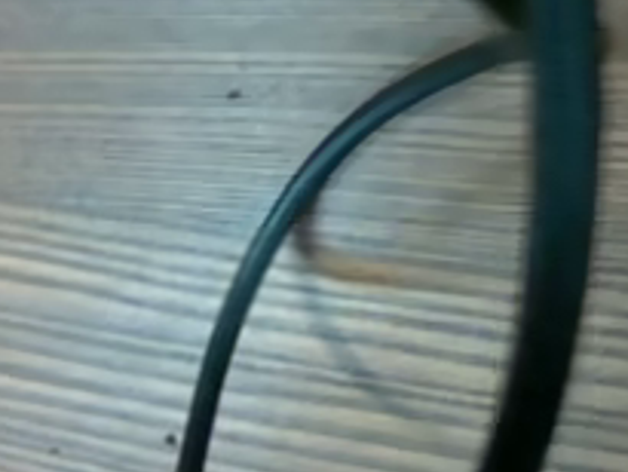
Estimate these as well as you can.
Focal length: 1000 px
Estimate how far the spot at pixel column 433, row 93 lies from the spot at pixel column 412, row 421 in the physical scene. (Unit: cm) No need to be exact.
Around 8 cm.

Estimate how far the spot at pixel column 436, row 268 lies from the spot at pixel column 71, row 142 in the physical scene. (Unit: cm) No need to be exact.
Around 9 cm.

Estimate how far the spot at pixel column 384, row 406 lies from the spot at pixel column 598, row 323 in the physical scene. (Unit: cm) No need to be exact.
Around 6 cm.

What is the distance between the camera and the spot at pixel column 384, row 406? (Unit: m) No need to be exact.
That's 0.23 m.

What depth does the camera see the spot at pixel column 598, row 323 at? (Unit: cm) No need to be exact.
Looks like 20 cm.

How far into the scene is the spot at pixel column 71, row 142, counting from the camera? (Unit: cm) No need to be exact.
Somewhere near 24 cm.

